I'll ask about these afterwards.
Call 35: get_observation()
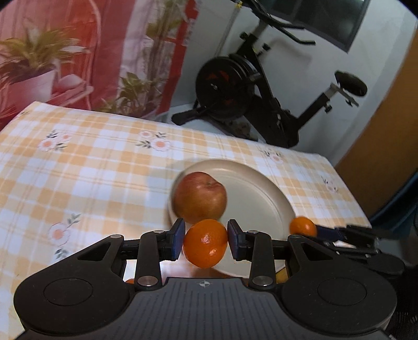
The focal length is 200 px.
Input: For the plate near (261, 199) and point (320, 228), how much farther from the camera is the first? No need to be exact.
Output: 4 inches.
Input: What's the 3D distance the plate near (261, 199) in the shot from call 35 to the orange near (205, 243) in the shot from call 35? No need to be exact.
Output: They're about 8 inches apart.
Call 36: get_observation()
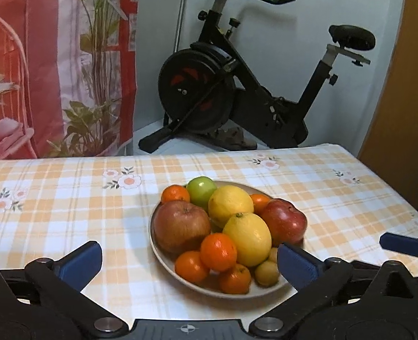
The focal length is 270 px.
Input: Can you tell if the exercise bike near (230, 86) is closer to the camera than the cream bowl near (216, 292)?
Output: No.
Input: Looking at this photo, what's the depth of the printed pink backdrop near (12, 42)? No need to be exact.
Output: Estimated at 17 inches.
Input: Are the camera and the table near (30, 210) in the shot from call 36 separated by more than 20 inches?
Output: No.
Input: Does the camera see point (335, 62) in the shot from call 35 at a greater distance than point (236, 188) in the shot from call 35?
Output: Yes.
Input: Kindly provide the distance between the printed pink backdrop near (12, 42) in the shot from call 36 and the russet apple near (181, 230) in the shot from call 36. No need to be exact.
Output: Somewhere around 22 inches.
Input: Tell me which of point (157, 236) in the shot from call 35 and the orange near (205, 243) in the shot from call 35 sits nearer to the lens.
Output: That's point (157, 236) in the shot from call 35.
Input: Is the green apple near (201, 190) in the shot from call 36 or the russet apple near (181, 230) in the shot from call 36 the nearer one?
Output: Looks like the russet apple.
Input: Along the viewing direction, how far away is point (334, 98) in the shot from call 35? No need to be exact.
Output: About 41 inches.
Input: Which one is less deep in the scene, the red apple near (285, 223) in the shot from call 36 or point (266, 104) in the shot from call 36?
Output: the red apple near (285, 223) in the shot from call 36
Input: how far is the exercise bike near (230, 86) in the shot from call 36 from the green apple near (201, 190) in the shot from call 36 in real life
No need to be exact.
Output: Best guess: 41 inches.
